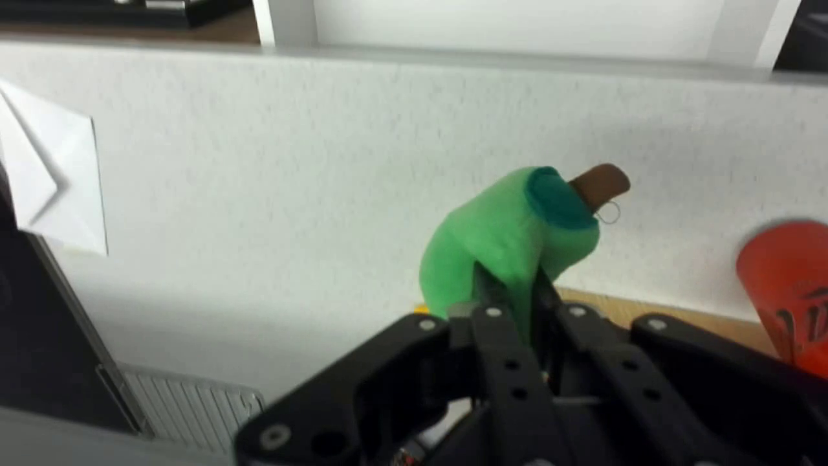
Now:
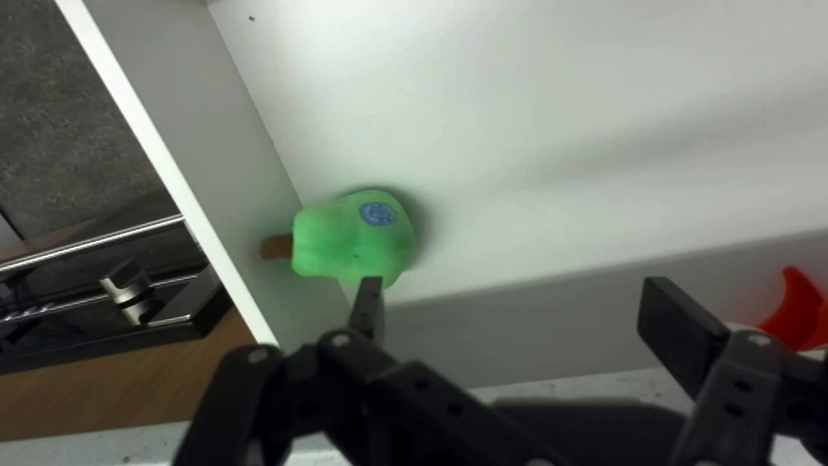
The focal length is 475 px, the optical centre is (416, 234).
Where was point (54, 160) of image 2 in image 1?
out of view
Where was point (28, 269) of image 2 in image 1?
out of view
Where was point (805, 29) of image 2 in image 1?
out of view
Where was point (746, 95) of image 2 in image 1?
out of view
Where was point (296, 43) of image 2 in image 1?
out of view
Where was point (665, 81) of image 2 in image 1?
out of view
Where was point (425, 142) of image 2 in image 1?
out of view
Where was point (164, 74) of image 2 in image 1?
out of view
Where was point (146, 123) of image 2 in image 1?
out of view
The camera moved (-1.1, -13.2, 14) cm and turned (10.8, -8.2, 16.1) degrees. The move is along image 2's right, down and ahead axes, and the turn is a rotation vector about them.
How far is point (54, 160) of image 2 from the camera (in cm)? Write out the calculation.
In image 1: out of view, so can't triangulate
Depth by eye ≈ 128.5 cm
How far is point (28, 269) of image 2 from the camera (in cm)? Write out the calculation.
In image 1: out of view, so can't triangulate
Depth by eye ≈ 64.0 cm
